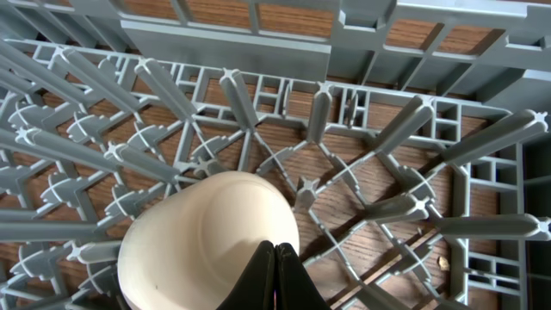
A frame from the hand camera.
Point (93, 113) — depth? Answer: About 24.5 centimetres from the camera.
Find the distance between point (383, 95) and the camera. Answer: Depth: 22.5 centimetres.
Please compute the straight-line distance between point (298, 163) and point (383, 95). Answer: Around 8.8 centimetres, point to point.
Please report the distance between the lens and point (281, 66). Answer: Its depth is about 22.1 centimetres.
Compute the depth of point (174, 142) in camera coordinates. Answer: 23.8 centimetres, roughly.
